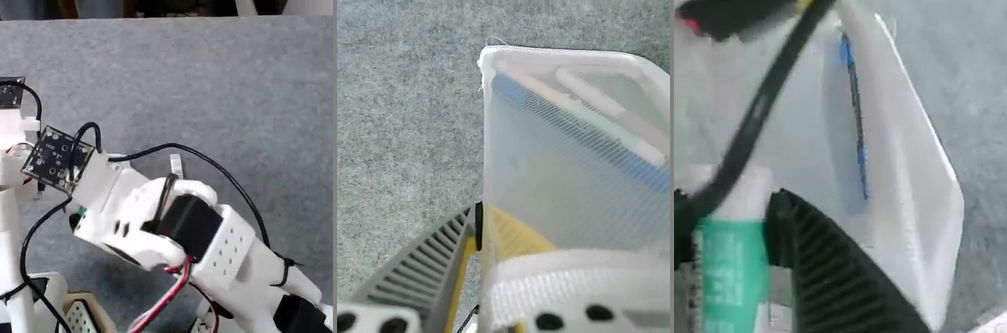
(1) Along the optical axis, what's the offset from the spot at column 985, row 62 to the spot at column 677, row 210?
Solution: -23.2 cm
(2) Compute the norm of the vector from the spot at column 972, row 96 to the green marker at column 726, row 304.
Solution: 25.8 cm
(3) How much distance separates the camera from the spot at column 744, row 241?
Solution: 12.2 cm
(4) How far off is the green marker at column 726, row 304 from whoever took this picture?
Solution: 11.8 cm
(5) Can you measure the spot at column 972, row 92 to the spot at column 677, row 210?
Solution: 26.3 cm
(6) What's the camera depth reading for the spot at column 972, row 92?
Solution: 34.1 cm
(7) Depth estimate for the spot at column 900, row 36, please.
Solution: 33.5 cm
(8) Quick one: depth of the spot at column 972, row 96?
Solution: 34.0 cm
